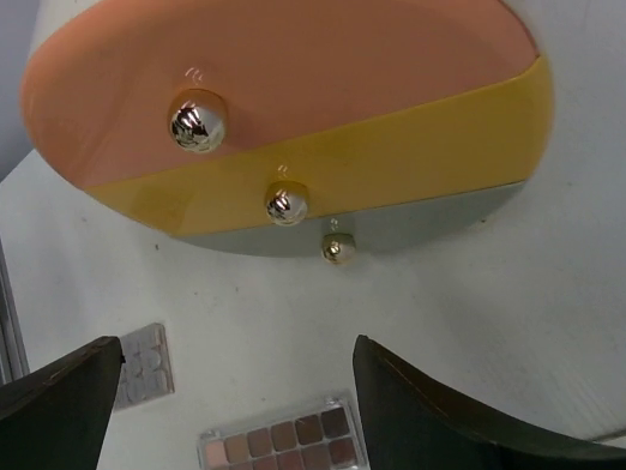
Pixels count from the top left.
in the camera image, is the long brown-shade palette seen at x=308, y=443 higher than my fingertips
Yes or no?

No.

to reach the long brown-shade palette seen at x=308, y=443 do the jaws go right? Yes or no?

yes

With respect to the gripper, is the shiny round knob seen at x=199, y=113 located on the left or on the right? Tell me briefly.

Left.

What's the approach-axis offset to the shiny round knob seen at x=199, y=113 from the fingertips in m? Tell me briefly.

0.072 meters along the approach axis.

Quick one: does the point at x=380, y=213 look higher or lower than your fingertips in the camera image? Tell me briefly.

In the camera image, the point at x=380, y=213 appears higher than the fingertips.

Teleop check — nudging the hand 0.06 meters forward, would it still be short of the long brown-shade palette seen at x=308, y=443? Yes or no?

no

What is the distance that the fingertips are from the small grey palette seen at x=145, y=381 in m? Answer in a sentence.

The gap is 0.291 meters.

